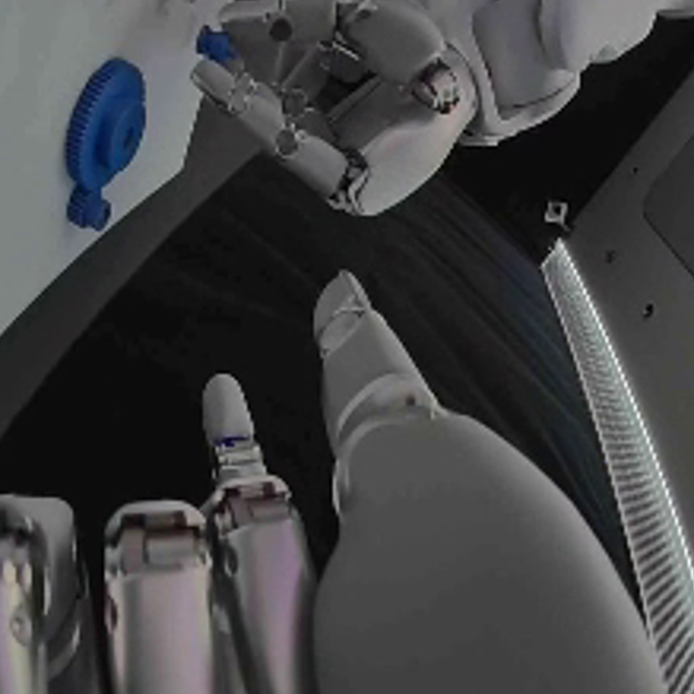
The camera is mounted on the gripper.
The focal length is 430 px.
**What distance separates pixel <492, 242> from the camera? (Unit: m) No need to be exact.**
approx. 2.3 metres

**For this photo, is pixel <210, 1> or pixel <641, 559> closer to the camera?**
pixel <210, 1>

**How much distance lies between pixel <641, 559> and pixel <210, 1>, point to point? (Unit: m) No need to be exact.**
approx. 1.8 metres

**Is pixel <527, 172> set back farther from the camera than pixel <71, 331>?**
yep

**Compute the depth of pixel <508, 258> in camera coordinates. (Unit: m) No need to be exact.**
approx. 2.3 metres

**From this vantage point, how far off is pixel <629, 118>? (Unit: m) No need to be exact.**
approx. 2.3 metres

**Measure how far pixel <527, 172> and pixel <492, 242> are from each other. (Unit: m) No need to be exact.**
approx. 0.6 metres

